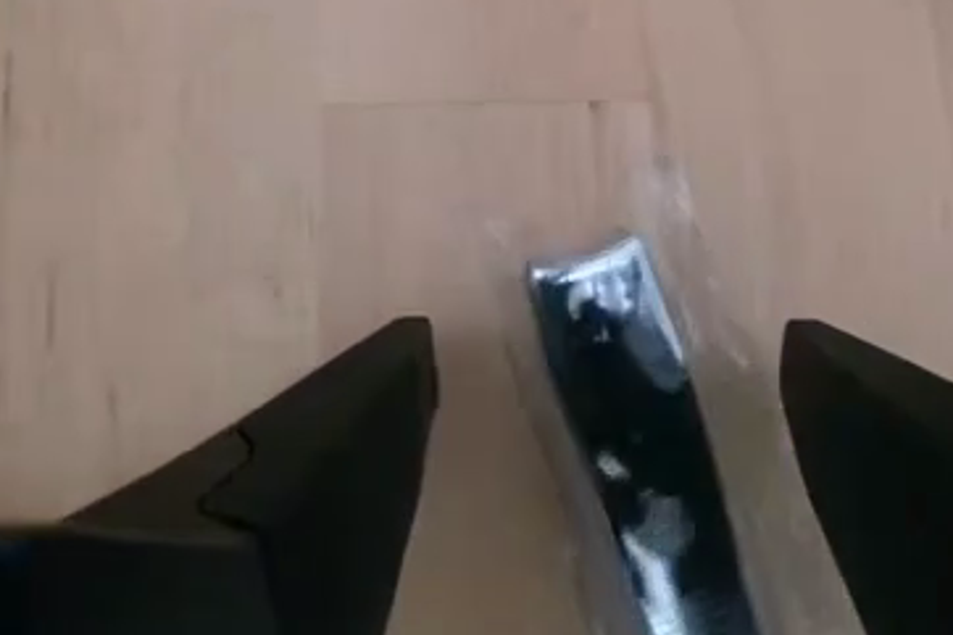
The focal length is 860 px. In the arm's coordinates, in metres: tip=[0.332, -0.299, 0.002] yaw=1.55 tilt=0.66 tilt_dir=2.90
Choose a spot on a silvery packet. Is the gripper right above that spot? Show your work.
Silvery packet: at (625, 443)
Where the gripper would land: (612, 364)
Gap right in the picture ≈ -0.001 m
Gap up in the picture ≈ -0.010 m
Picture right, in the arm's axes = (cos(yaw), sin(yaw)) = (cos(1.55), sin(1.55)) = (0.021, 1.000)
Picture up, in the arm's axes = (-sin(yaw), cos(yaw)) = (-1.000, 0.021)
Move = gap right × picture right + gap up × picture up = -0.001 × (0.021, 1.000) + (-0.010) × (-1.000, 0.021) = (0.010, -0.001) m
New position = tip + move = (0.332, -0.299) + (0.010, -0.001) = (0.342, -0.300) m
Distance to move = √(0.010² + (-0.001)²) = 0.010 m
Lined up (within 0.02 m)? 0.010 < 0.02, so yes
